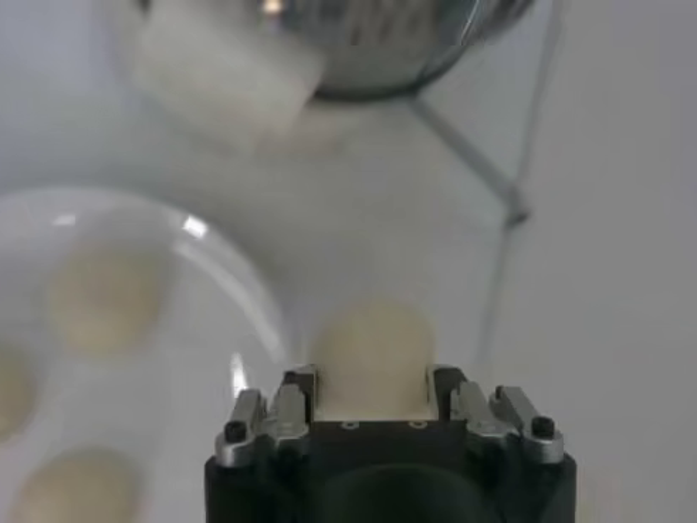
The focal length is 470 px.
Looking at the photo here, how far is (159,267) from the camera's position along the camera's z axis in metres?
0.39

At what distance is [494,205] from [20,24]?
0.48 m

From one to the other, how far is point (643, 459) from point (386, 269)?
474mm

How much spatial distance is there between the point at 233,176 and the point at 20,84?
0.570 feet

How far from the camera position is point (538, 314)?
0.57m

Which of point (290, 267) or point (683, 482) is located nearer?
point (290, 267)

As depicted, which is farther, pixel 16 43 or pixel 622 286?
pixel 622 286

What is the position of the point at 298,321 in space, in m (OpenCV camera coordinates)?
(-0.047, 0.057, 0.444)

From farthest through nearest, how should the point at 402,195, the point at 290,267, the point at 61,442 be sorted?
the point at 402,195 → the point at 290,267 → the point at 61,442

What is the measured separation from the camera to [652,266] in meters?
0.66

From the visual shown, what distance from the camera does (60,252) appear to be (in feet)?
1.17

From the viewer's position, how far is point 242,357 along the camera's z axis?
1.343ft

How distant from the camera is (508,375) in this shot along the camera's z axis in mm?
543

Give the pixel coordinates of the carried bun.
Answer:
[376, 351]

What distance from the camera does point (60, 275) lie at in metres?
0.36

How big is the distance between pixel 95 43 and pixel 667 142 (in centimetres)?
74.3

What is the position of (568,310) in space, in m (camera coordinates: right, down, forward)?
(0.279, 0.062, 0.588)

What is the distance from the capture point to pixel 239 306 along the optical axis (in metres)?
0.40
